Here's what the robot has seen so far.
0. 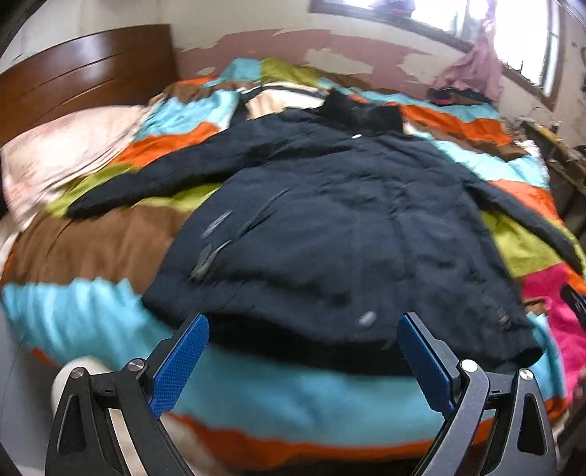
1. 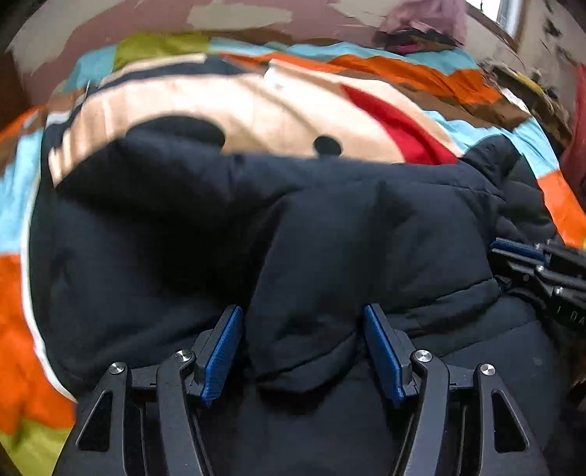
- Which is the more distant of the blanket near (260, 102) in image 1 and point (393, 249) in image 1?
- The blanket near (260, 102) in image 1
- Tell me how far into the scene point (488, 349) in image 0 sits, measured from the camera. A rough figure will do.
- 13 centimeters
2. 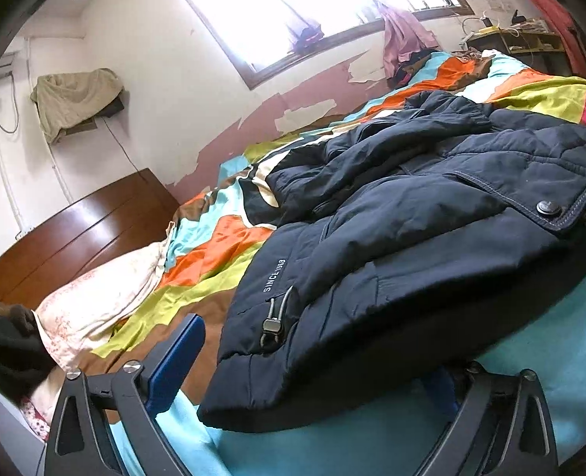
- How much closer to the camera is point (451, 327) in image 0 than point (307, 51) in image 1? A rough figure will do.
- 35 centimeters
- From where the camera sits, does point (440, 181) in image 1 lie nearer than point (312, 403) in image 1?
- No
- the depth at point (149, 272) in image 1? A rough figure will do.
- 11 centimeters
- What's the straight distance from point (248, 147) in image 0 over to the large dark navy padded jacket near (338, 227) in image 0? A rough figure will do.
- 32 centimeters
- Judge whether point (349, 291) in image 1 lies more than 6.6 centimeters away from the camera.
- Yes
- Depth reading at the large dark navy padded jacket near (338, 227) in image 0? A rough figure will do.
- 24 centimeters
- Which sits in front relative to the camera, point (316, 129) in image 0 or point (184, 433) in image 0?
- Point (184, 433) in image 0
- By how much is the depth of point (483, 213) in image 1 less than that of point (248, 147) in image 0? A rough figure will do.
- 32 centimeters
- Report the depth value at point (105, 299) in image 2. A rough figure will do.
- 45 centimeters
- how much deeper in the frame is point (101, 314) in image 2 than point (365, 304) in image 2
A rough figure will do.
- 33 centimeters
